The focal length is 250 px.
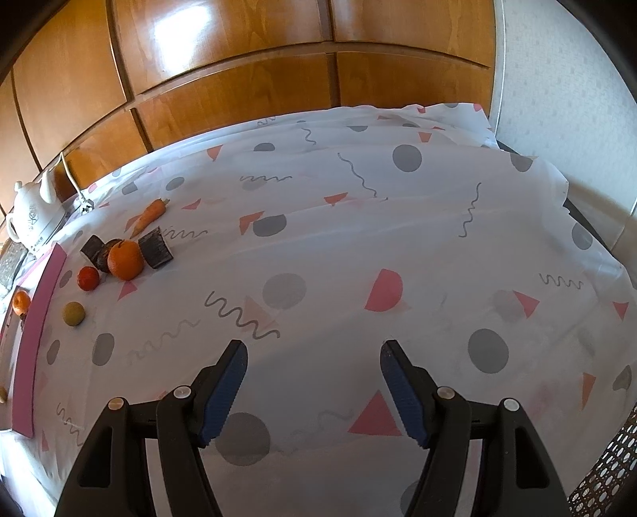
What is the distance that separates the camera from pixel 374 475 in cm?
8.6

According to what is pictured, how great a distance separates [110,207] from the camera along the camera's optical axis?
28.3cm

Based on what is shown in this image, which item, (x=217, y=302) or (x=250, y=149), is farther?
(x=250, y=149)

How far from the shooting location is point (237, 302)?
164 mm

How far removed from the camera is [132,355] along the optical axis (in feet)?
0.458

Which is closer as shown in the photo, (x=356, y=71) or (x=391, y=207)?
(x=391, y=207)

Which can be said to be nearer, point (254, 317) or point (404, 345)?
point (404, 345)

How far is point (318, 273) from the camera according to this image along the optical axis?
0.172 metres

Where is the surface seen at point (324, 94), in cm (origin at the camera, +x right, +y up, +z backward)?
(2.0, 34.0, -36.0)

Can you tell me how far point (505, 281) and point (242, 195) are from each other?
26.9 centimetres

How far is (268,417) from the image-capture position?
11.1 cm

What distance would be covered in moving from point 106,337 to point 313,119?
0.436 metres

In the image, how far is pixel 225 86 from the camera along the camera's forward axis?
12.57 inches

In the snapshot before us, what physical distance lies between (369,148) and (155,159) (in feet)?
1.336

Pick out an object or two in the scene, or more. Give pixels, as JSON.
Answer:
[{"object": "teapot", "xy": [34, 215]}]

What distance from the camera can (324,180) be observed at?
0.832 feet

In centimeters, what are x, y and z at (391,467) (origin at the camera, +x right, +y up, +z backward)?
(3.8, -9.2, -8.7)

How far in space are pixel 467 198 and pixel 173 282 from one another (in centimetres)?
28.9
